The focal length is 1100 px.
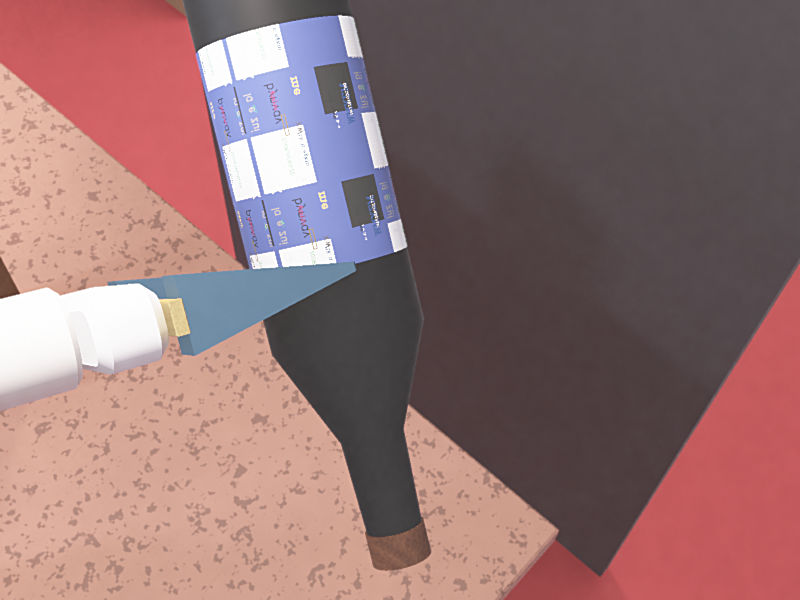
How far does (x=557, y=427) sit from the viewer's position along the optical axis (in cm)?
138.7

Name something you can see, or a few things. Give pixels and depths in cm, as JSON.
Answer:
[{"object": "bottle", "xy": [323, 214], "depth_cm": 48.9}]

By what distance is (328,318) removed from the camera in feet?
1.62

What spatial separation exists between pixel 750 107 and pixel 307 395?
1.483ft

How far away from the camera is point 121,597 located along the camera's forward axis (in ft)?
2.61

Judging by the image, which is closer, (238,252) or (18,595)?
(18,595)

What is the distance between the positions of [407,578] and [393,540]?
0.29 meters

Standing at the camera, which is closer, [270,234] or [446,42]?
[270,234]

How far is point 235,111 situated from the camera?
0.49 metres

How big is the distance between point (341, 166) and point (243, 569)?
41.8 centimetres

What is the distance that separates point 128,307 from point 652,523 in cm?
136.8

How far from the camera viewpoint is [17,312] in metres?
0.45

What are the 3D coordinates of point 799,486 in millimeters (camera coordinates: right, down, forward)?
(619, 289, 1700)

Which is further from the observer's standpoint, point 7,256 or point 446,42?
point 446,42

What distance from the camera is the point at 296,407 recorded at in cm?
87.5

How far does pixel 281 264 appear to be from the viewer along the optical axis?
497 mm

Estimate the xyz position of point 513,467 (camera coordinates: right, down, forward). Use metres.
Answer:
(0.163, 0.241, 1.576)

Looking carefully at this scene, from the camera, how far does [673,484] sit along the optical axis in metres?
1.70
